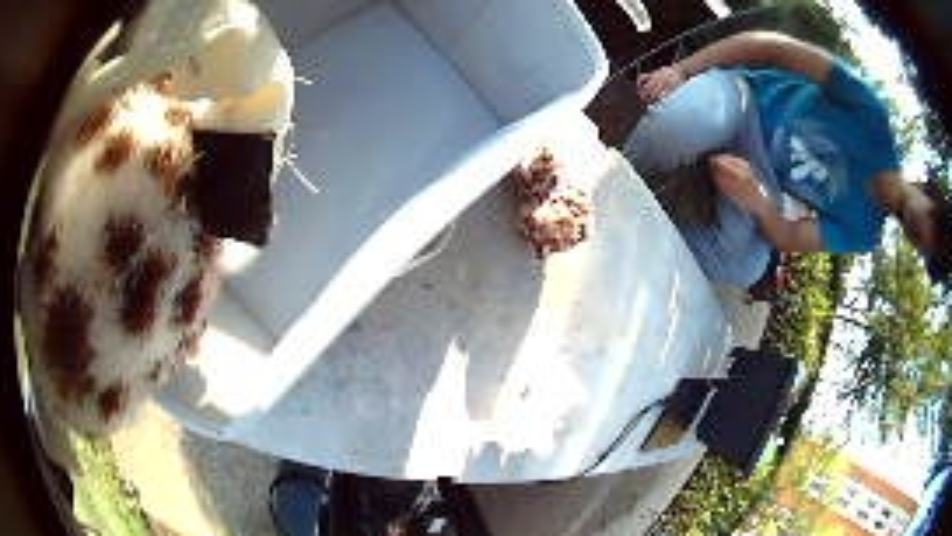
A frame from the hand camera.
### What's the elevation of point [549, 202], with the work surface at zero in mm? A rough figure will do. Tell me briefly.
Relative to the work surface, the height of point [549, 202] is 46 millimetres.

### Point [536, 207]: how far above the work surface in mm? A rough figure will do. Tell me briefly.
Point [536, 207] is 37 millimetres above the work surface.

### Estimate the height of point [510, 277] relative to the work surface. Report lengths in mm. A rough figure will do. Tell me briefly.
Relative to the work surface, the height of point [510, 277] is 0 millimetres.

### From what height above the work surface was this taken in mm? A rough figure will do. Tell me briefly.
The camera is 277 millimetres above the work surface.

